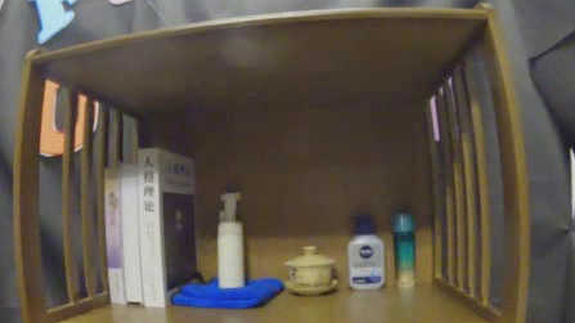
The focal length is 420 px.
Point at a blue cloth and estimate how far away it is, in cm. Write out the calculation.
Position in the image: (201, 295)
Opposite edges: (174, 295), (278, 292)
Span in the image = √((278 − 174)² + (295 − 292)²) = 104 px
True span ≈ 17.9 cm
Depth = focal length × true span / span in the image = 420 × 17.9 / 104 = 72.3 cm
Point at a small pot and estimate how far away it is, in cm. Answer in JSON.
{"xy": [310, 269], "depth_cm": 74.2}
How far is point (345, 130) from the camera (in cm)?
85.6
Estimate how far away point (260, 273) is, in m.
0.863
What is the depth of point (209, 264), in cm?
85.6
